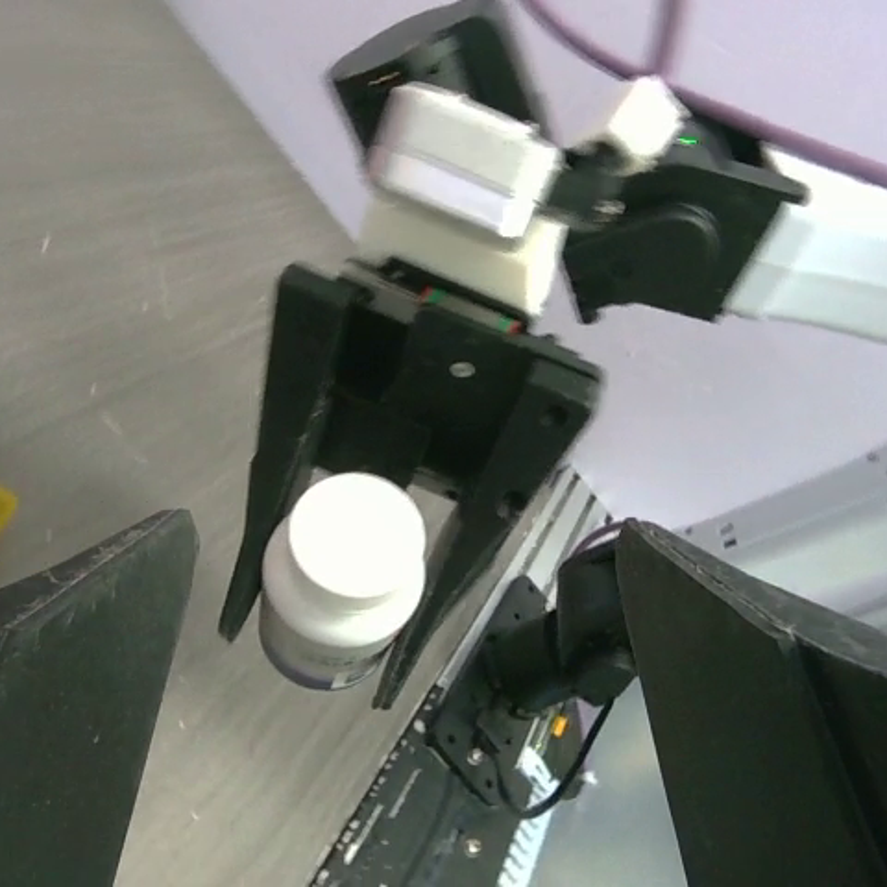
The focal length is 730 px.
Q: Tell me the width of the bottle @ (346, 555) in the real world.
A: 47 millimeters or so.
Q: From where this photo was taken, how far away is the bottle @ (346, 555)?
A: Its depth is about 203 millimeters.
